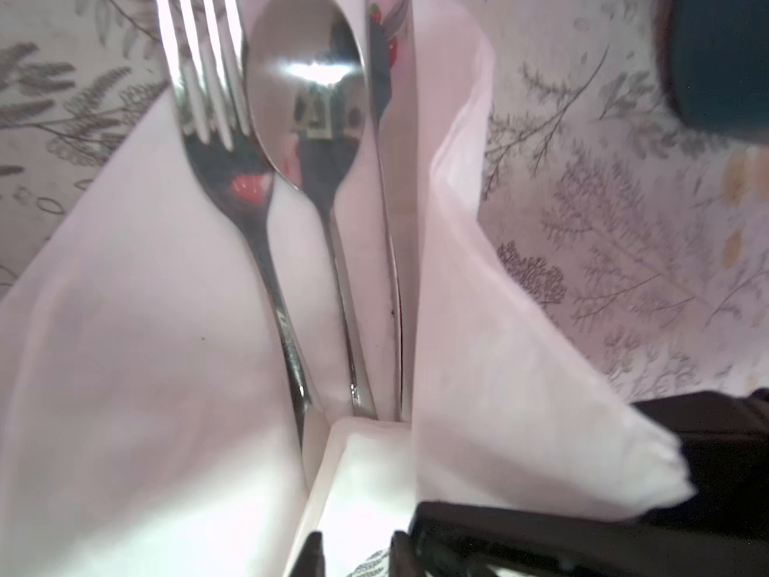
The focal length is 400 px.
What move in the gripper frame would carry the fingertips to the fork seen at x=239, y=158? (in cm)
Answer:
left by 3.3 cm, then up by 7.7 cm, then forward by 6.0 cm
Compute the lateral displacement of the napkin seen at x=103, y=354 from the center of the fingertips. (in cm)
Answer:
left by 6.8 cm
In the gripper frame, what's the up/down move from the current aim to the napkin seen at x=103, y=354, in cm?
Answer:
up by 3.4 cm
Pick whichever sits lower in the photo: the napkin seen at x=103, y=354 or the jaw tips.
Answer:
the jaw tips
